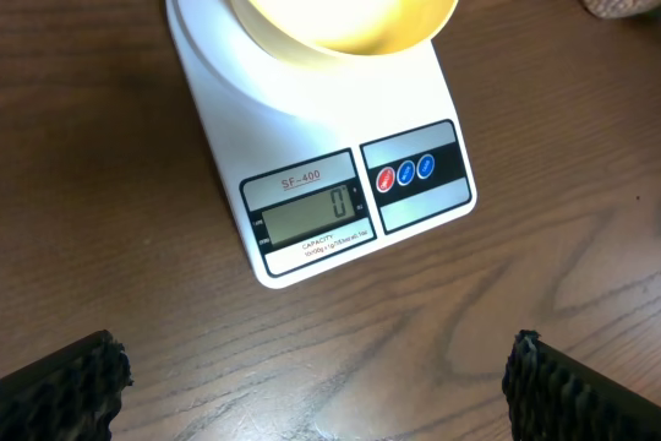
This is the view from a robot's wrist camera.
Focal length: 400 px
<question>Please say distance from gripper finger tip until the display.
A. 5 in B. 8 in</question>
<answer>A.</answer>
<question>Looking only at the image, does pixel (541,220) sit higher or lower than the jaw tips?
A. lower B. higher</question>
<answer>B.</answer>
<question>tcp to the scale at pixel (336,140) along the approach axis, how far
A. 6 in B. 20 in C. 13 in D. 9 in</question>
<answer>A.</answer>
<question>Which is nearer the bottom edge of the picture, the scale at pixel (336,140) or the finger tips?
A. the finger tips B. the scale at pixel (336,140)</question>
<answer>A.</answer>
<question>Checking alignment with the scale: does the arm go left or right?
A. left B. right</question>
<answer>B.</answer>
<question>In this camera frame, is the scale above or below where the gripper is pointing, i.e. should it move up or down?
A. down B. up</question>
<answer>B.</answer>
